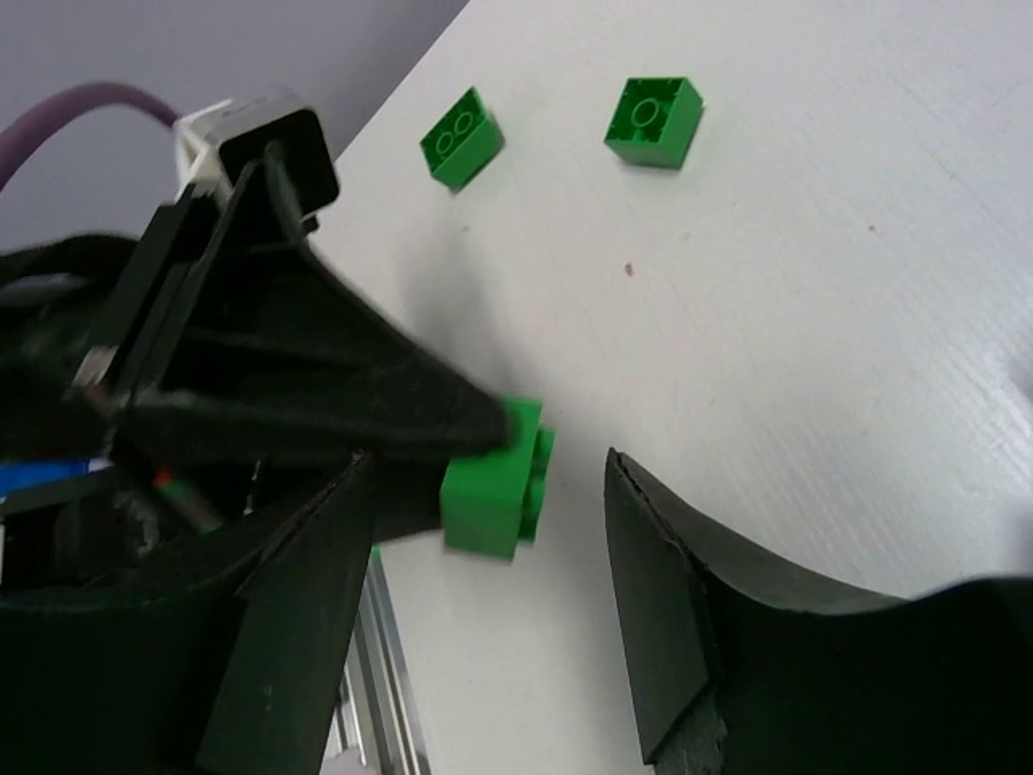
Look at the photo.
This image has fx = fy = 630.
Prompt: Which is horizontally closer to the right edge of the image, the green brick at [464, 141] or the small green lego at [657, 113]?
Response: the small green lego

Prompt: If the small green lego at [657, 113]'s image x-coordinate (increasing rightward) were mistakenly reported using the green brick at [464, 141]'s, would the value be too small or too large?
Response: too small

